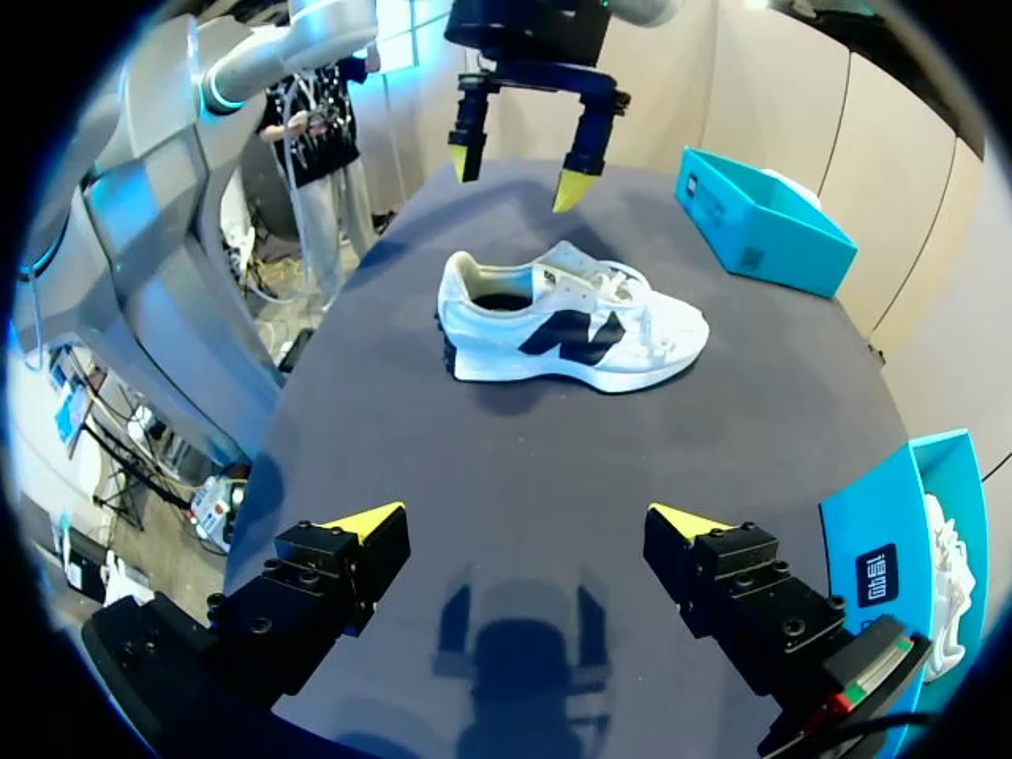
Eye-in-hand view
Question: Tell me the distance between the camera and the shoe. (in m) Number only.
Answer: 0.292

